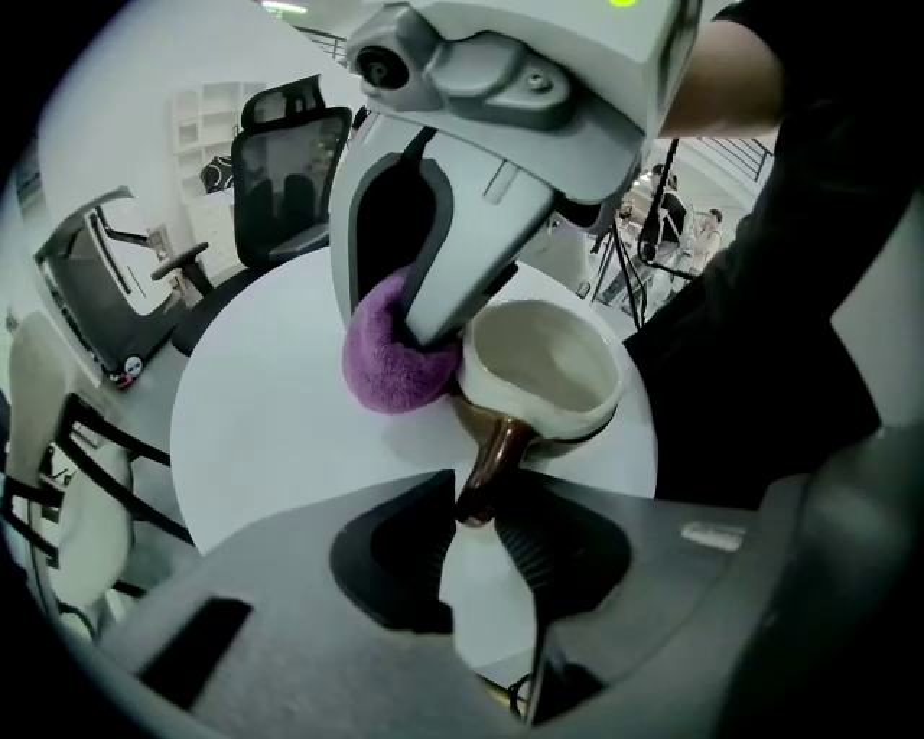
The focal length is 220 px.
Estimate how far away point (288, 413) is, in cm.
13.2
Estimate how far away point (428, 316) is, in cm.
11.4
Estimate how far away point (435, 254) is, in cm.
10.2
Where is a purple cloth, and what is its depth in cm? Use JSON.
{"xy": [393, 378], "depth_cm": 11.2}
